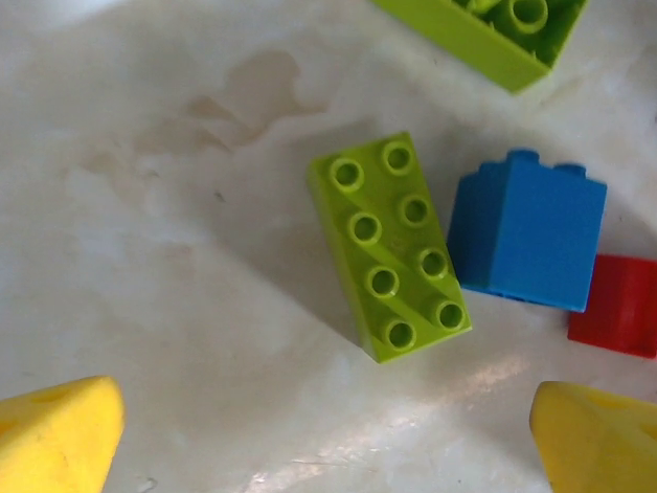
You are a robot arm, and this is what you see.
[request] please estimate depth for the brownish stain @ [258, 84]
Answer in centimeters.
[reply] Roughly 13.6 centimeters
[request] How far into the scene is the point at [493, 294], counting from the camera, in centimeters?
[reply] Roughly 13.6 centimeters
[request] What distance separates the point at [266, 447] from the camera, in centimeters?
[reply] Roughly 13.2 centimeters
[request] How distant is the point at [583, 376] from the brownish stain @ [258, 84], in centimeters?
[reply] Roughly 15.6 centimeters
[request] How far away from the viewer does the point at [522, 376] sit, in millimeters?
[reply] Roughly 148 millimeters
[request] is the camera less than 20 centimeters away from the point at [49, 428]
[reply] Yes
